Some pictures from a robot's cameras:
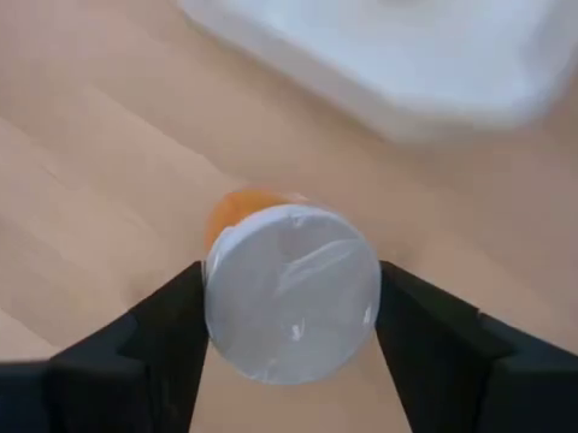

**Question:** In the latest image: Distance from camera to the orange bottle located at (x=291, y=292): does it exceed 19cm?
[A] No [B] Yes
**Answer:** [A] No

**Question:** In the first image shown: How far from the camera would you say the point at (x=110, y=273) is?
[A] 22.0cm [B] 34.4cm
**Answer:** [A] 22.0cm

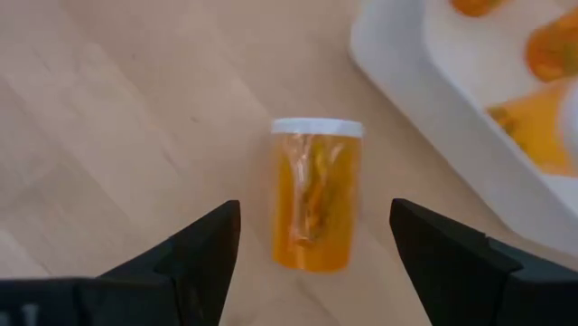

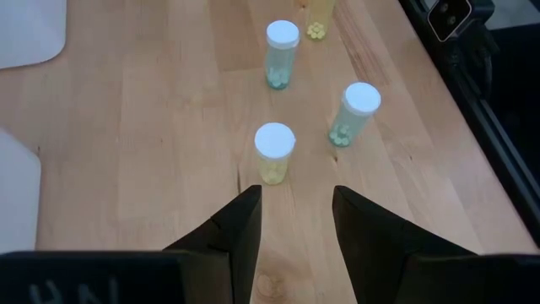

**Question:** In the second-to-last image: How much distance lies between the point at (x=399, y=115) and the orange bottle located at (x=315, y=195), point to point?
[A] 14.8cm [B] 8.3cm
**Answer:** [B] 8.3cm

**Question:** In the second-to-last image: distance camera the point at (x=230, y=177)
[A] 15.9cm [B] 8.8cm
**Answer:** [A] 15.9cm

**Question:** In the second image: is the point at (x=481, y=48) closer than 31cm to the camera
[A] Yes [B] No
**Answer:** [A] Yes

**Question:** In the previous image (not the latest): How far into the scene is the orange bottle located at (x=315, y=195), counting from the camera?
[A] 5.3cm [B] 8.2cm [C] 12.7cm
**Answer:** [C] 12.7cm

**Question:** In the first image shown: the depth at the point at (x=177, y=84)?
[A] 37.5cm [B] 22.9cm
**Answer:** [B] 22.9cm

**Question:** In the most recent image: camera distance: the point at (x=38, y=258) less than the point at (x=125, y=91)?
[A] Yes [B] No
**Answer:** [A] Yes

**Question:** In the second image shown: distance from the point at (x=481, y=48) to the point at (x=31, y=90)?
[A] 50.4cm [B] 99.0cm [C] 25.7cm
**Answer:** [C] 25.7cm

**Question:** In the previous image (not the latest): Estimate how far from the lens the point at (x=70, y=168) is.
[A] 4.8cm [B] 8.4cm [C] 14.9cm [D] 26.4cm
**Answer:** [C] 14.9cm

